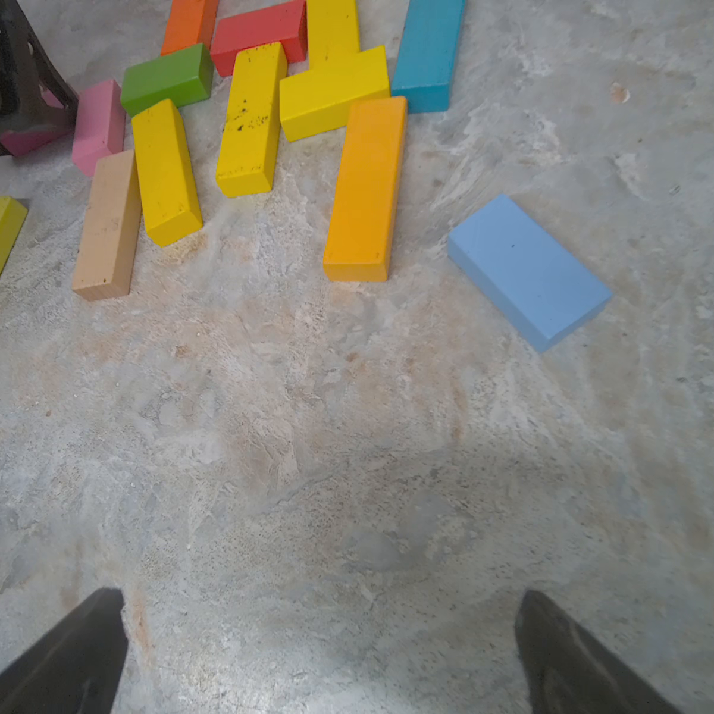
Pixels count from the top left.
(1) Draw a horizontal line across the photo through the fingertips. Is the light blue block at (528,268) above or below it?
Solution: Above
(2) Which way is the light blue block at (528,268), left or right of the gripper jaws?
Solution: Right
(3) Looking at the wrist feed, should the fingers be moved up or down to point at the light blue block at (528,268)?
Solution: Up
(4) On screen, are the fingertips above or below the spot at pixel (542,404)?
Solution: Below
